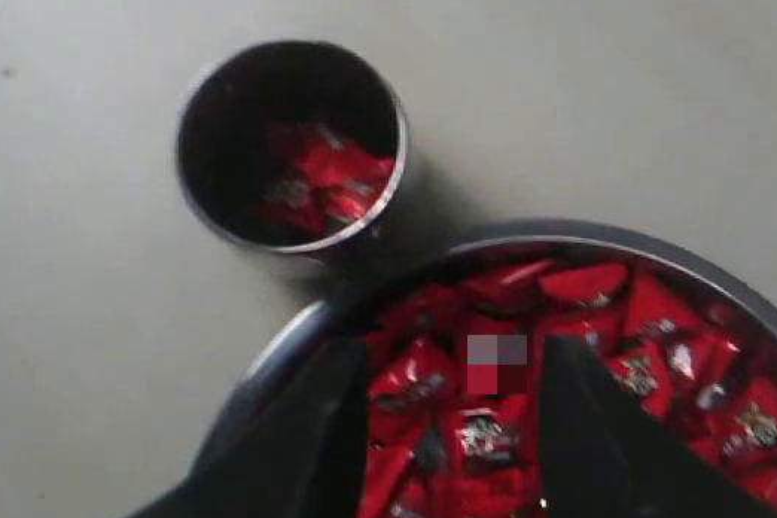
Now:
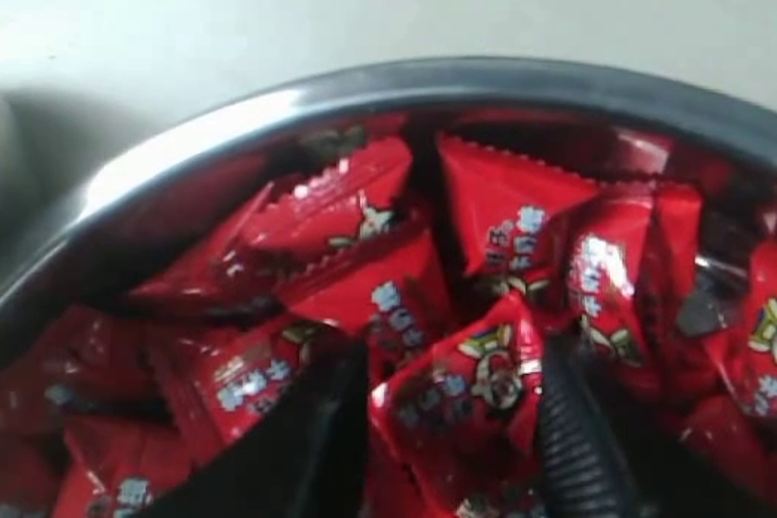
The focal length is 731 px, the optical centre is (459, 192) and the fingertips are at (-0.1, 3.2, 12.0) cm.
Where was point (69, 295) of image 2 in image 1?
[432, 277]
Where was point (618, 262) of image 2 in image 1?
[690, 359]
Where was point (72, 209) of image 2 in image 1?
[448, 246]
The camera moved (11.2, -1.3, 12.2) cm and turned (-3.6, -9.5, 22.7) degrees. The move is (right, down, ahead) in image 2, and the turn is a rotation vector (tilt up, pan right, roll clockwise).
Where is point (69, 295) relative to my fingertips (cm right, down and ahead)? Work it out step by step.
In image 1: (432, 277)
Lens distortion: small
Without the rotation = (432, 277) rotated by (3.6, 9.5, -22.7) degrees = (577, 212)
Shift in x = 577 - 69 = 508 px
Pixels from centre = 577 - 459 = 118 px
Depth = (focal length * move right - pixels from centre * move ahead) / shift = (731 * 11.2 - 118 * 12.2) / 508 = (8187.2 - 1439.6) / 508 = 6747.6 / 508 = 13.3 cm
Right of the camera = (x - centre x) * depth / focal length = (69 - 459) * 13.3 / 731 = -7.1 cm
Down from the camera = (y - centre y) * depth / focal length = (295 - 192) * 13.3 / 731 = 1.9 cm
Offset = (right, down, depth) - fingertips = (-7.1, 1.9, 13.3) - (-0.1, 3.2, 12.0) = (-7.0, -1.3, 1.3) cm
Between the fingers? no
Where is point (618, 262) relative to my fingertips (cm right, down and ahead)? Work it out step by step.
In image 1: (690, 359)
Lens distortion: small
Without the rotation = (690, 359) rotated by (3.6, 9.5, -22.7) degrees = (869, 190)
Shift in x = 869 - 618 = 251 px
Pixels from centre = 869 - 459 = 410 px
Depth = (focal length * move right - pixels from centre * move ahead) / shift = (731 * 11.2 - 410 * 12.2) / 251 = (8187.2 - 5002) / 251 = 3185.2 / 251 = 12.7 cm
Right of the camera = (x - centre x) * depth / focal length = (618 - 459) * 12.7 / 731 = 2.8 cm
Down from the camera = (y - centre y) * depth / focal length = (262 - 192) * 12.7 / 731 = 1.2 cm
Offset = (right, down, depth) - fingertips = (2.8, 1.2, 12.7) - (-0.1, 3.2, 12.0) = (2.9, -2.0, 0.7) cm
Between the fingers? maybe
